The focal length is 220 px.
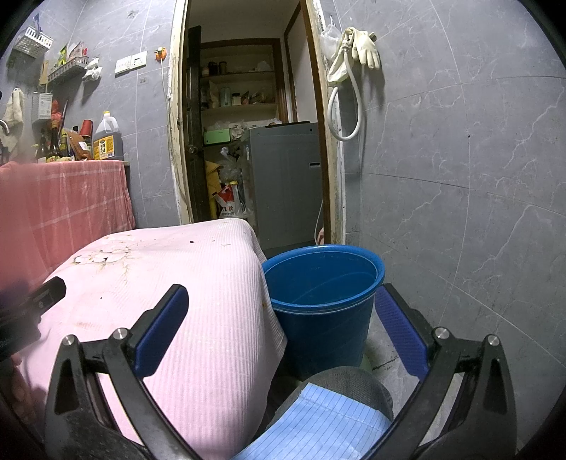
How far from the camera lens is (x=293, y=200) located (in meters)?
1.360

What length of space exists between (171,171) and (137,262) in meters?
0.649

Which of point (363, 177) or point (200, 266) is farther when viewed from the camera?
point (363, 177)

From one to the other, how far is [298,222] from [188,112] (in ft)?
4.029

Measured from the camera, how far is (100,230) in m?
0.528

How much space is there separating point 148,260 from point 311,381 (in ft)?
0.976

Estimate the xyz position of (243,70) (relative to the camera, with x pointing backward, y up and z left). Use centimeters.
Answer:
(-185.4, 163.2, 37.2)

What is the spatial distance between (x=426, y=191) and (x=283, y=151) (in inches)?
34.69

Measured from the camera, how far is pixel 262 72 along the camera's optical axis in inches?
72.63

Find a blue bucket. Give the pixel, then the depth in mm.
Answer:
(322, 294), 561 mm

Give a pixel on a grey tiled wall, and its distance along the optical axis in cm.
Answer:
(460, 177), 43.9 cm

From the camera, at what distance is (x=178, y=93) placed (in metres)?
0.756

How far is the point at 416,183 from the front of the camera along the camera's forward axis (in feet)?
2.081

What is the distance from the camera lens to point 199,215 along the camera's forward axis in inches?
66.39

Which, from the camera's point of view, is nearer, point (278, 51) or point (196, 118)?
point (196, 118)

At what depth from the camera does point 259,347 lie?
0.214 metres

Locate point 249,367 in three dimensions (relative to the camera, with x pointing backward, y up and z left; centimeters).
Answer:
(-17.2, -13.5, 2.8)

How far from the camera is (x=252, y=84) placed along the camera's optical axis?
6.312 feet

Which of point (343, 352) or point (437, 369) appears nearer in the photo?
point (437, 369)
